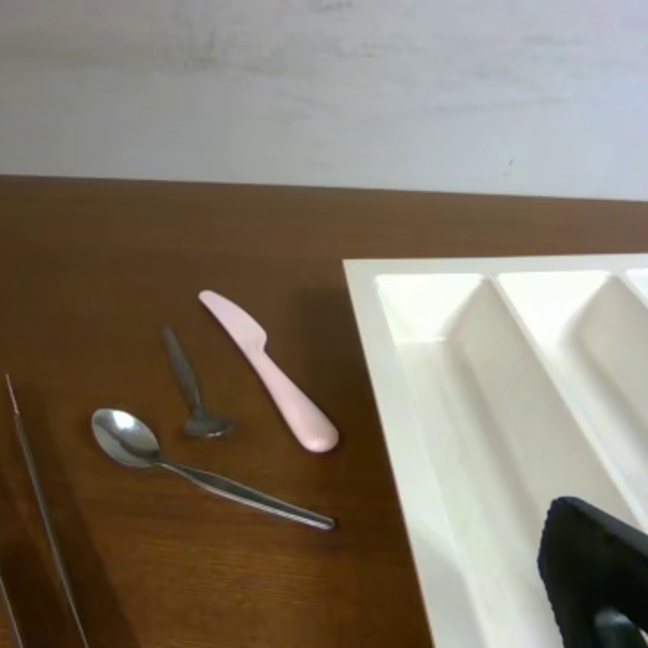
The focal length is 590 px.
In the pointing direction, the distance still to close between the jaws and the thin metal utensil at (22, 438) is 8 in.
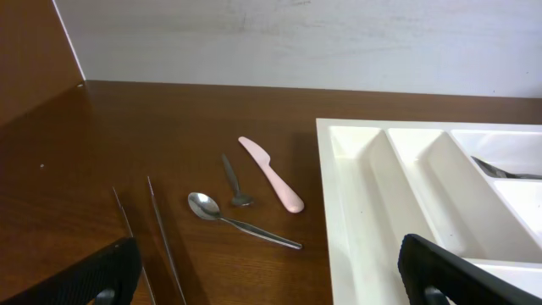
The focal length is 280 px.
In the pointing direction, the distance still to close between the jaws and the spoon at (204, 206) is 8 in.
